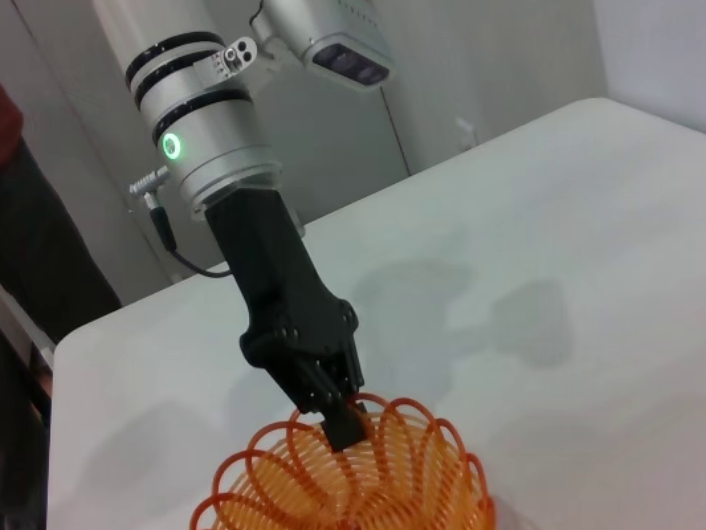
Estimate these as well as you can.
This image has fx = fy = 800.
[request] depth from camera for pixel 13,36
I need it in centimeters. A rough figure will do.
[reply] Around 186 centimeters
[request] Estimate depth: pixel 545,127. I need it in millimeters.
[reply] Around 844 millimeters
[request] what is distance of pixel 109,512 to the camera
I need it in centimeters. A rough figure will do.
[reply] Around 54 centimeters
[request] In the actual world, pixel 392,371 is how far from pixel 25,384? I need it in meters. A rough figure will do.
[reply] Around 1.40 meters
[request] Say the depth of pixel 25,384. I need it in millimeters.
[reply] Around 1754 millimeters
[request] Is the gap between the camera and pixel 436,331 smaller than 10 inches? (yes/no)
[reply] No
